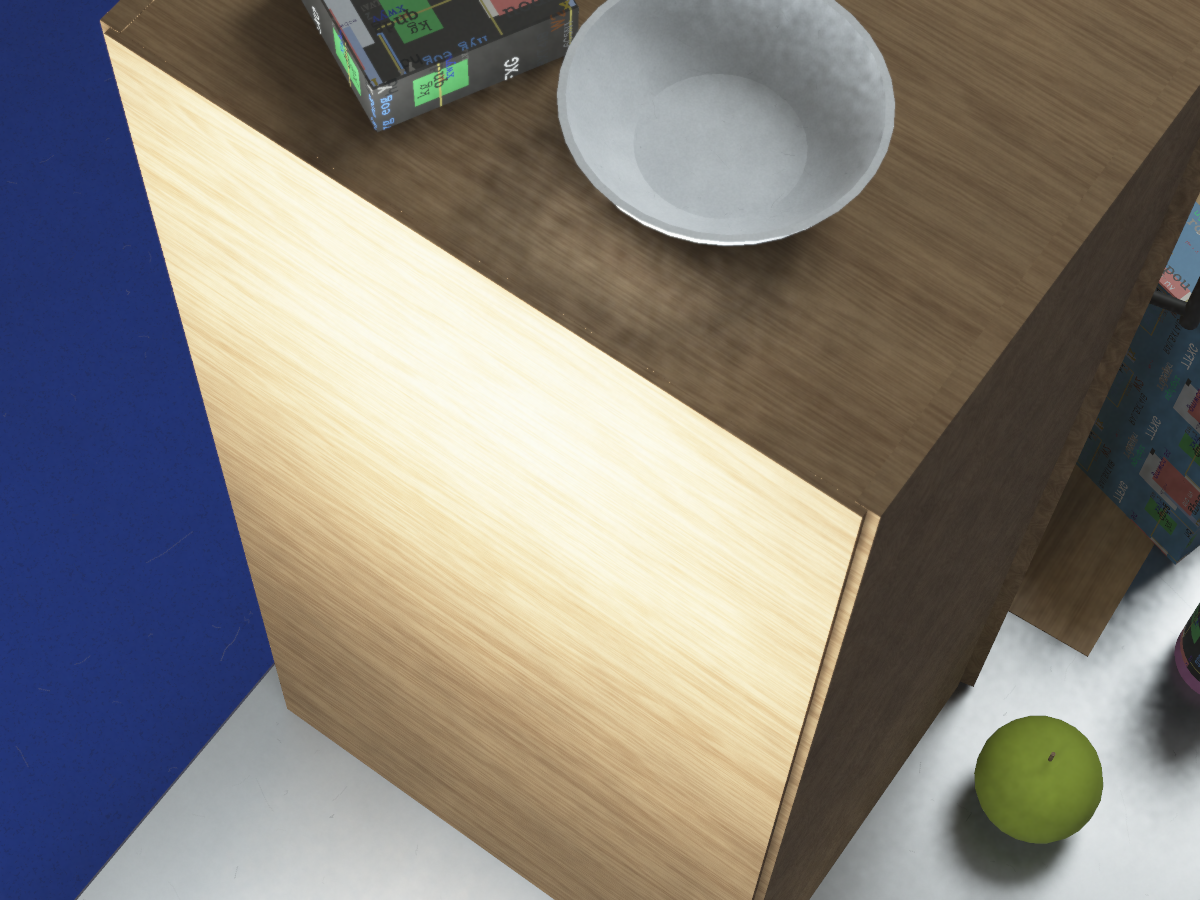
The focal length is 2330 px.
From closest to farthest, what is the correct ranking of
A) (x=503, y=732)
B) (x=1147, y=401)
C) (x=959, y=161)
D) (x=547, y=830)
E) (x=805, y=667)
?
(x=959, y=161)
(x=805, y=667)
(x=503, y=732)
(x=547, y=830)
(x=1147, y=401)

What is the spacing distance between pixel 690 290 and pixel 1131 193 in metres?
0.176

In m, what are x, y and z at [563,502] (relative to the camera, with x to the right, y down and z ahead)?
(-0.014, 0.021, 0.919)

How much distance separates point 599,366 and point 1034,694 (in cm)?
75.8

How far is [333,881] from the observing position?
1419mm

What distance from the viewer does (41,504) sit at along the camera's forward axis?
7.252 feet

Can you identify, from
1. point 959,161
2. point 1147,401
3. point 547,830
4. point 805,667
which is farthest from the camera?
point 1147,401

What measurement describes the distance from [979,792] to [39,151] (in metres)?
1.367

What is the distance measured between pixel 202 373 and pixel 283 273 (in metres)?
0.168

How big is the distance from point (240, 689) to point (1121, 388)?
0.976 metres

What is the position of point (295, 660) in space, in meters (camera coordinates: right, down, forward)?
(-0.178, 0.123, 1.363)

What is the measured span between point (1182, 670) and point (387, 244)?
820 millimetres

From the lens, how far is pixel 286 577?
124.2cm

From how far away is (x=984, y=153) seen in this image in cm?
83.4

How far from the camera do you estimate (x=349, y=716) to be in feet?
4.543

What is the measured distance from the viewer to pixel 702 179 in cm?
82.2

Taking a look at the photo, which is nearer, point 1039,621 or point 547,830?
point 547,830

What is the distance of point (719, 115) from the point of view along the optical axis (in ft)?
2.737

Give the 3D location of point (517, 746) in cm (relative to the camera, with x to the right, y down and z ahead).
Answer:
(-4.3, 15.5, 121.5)

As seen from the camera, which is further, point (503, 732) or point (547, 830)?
point (547, 830)

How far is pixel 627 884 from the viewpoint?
4.222 feet

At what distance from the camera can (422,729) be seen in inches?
51.40

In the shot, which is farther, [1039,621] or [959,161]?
[1039,621]
